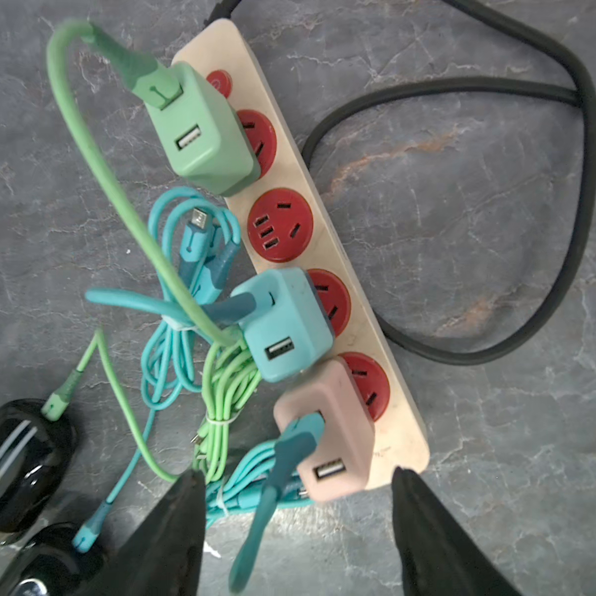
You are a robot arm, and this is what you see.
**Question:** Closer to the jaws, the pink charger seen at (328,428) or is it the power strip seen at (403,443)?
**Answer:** the pink charger

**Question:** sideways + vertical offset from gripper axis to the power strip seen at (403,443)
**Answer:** right by 2.0 inches and down by 2.0 inches

